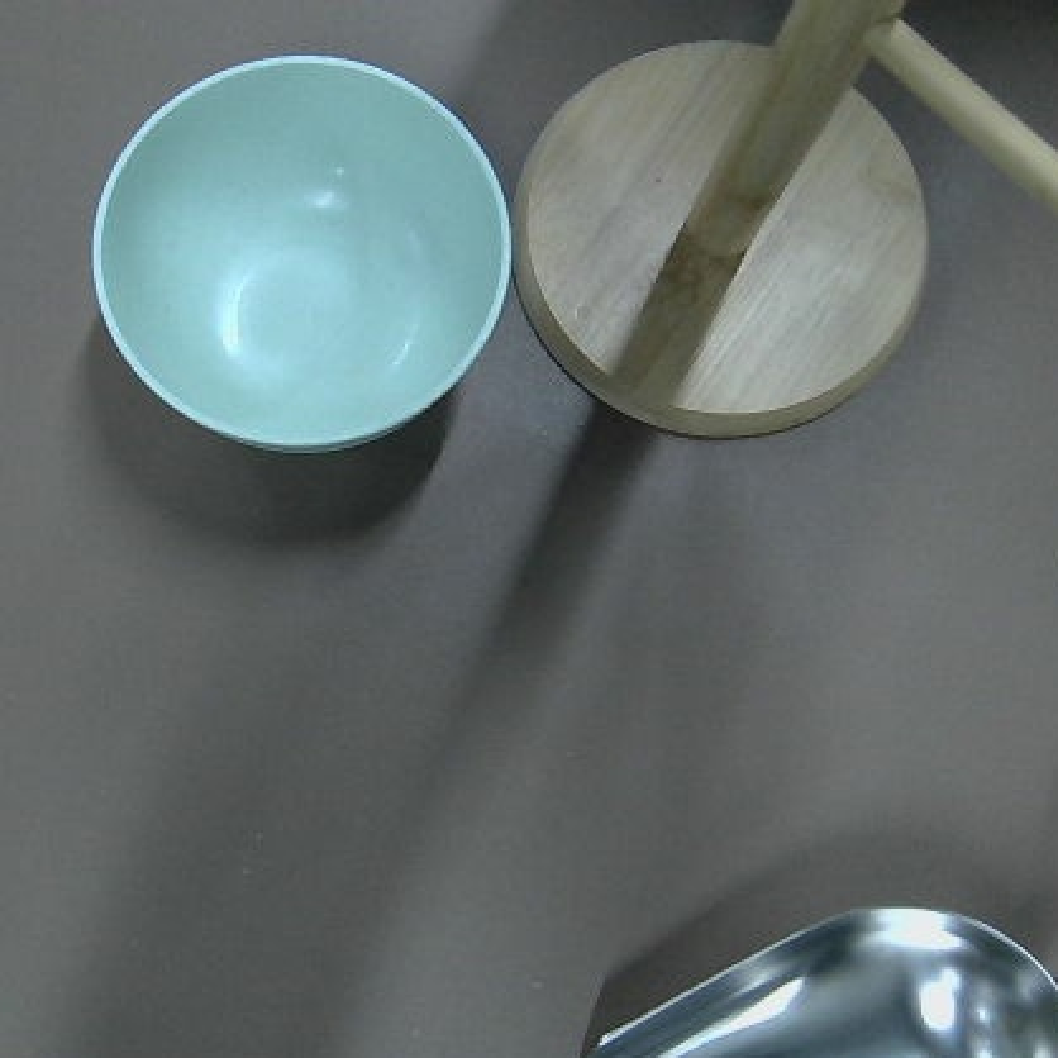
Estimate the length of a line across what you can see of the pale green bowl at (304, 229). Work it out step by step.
True span ~ 13.3 cm
Edges: (159, 394), (444, 110)
Span in the image = sqrt((444 - 159)**2 + (394 - 110)**2) = 402 px
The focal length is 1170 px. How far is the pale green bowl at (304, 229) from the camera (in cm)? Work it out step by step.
Distance = focal length * true span / span in the image = 1170 * 13.3 / 402 = 38.7 cm
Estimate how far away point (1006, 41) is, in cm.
44.8
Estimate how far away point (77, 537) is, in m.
0.420
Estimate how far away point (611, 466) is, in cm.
42.2
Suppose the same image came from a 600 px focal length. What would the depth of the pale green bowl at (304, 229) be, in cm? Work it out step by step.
Distance = focal length * true span / span in the image = 600 * 13.3 / 402 = 19.9 cm
